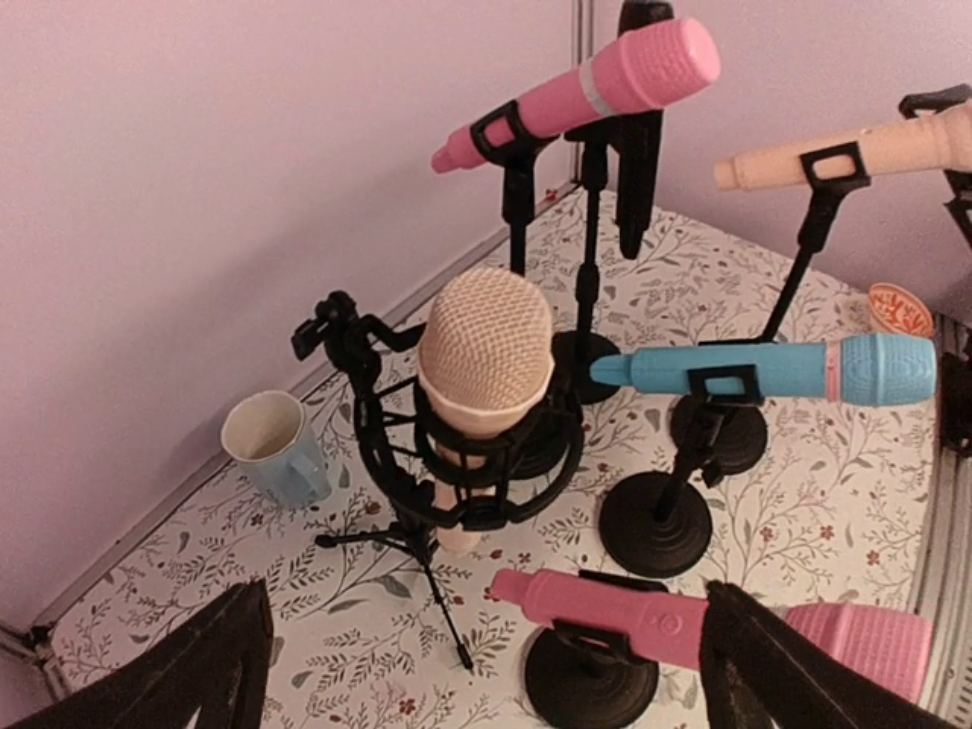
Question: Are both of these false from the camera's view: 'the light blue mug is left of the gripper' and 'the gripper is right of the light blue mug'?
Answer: No

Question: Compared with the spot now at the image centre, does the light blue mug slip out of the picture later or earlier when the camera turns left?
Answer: Later

